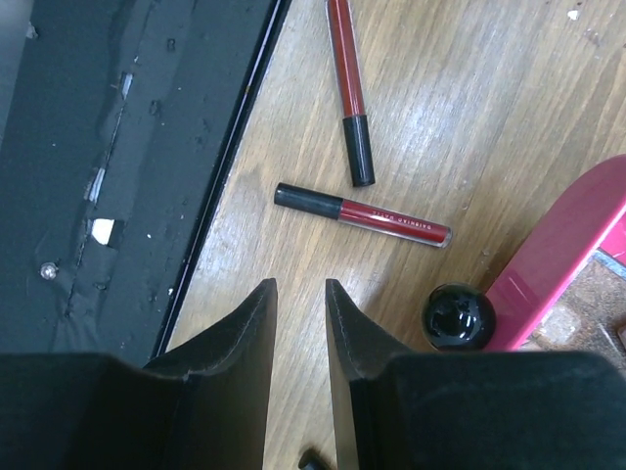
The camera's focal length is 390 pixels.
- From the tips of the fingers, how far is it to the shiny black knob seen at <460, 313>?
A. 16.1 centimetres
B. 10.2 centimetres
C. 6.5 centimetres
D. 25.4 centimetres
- C.
